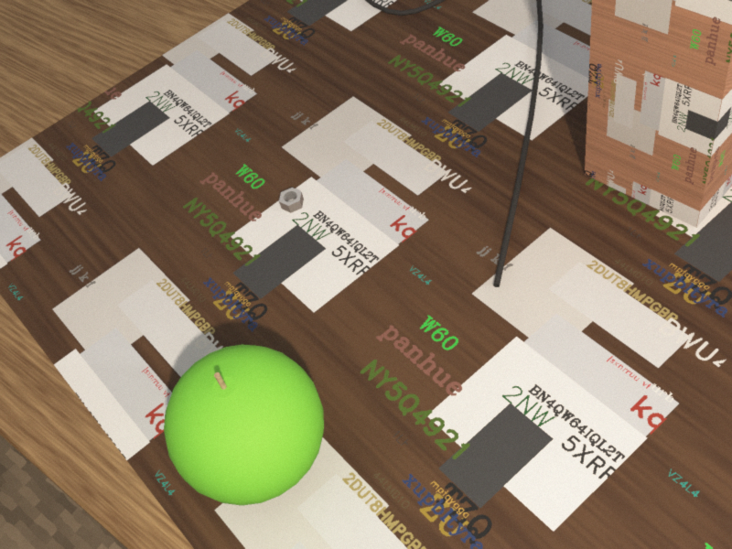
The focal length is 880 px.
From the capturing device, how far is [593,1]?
0.415 m

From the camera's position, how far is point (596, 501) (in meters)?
0.392

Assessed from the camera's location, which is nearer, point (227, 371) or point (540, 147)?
point (227, 371)

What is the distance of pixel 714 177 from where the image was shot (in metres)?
0.452

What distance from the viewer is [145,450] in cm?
44.6

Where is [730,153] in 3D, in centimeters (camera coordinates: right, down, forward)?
(18.7, -6.2, 45.3)

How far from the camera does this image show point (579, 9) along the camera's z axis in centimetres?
60.0

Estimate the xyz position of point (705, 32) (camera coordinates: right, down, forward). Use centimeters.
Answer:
(14.7, -10.5, 38.3)

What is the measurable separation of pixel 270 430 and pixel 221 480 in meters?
0.030

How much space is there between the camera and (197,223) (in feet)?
1.761

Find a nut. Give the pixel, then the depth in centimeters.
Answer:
(291,196), 53.4 centimeters

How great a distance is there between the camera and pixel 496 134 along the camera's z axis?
0.541 meters

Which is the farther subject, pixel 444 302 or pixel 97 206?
pixel 97 206

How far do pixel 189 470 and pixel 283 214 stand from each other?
7.60 inches

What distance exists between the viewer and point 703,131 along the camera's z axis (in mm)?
423

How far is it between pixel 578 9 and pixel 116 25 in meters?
0.347

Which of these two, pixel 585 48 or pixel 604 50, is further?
pixel 585 48

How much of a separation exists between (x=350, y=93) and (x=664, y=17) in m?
0.240
